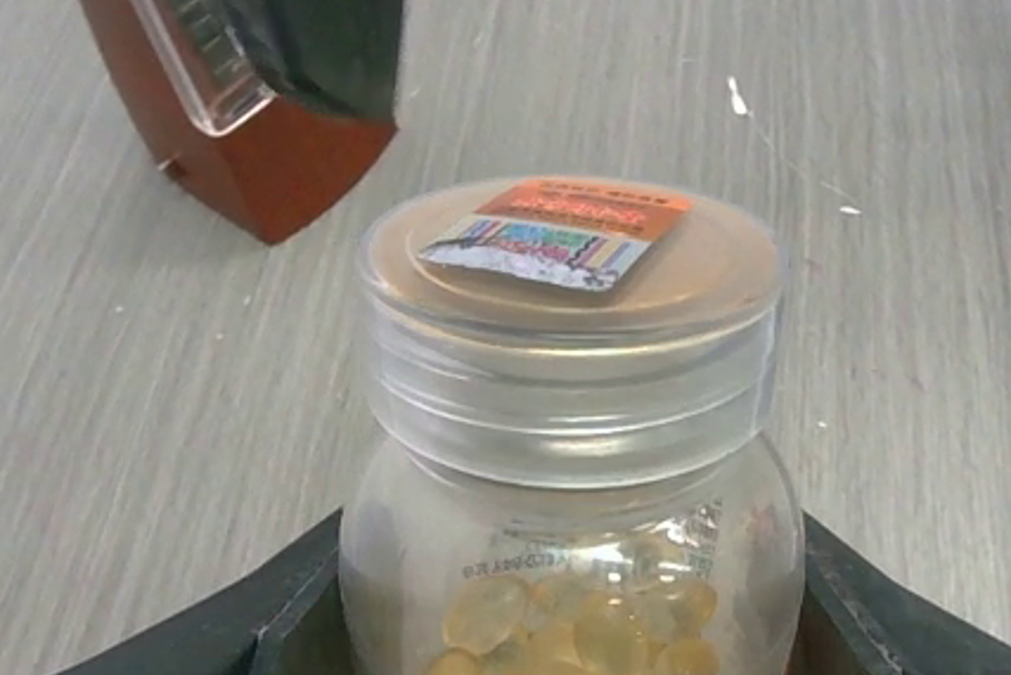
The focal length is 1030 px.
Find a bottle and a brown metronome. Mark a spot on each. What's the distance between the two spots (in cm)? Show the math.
Bottle: pixel (569, 571), depth ≈ 8.9 cm
Brown metronome: pixel (249, 36), depth ≈ 7.7 cm
Offset in the image plane ≈ 4.9 cm
Depth offset = 8.9 - 7.7 = 1.2 cm
Total distance = sqrt(offset in the image plane^2 + depth offset^2) = sqrt(4.9^2 + 1.2^2) = 5.0 cm
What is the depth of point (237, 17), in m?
0.076
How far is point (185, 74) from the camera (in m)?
0.430
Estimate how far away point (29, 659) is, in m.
0.401
